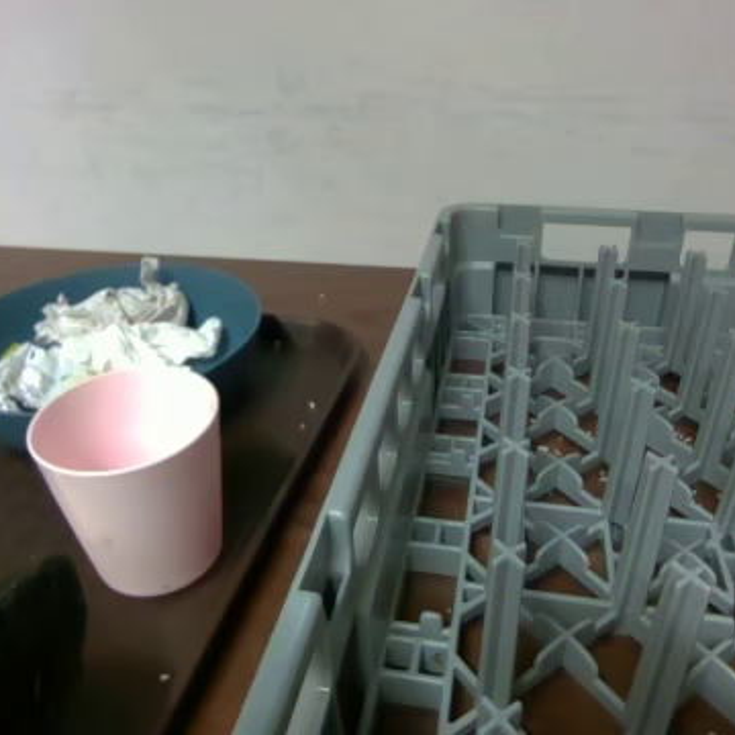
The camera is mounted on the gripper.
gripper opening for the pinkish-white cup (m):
0.066
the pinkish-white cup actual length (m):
0.098
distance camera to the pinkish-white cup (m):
0.308
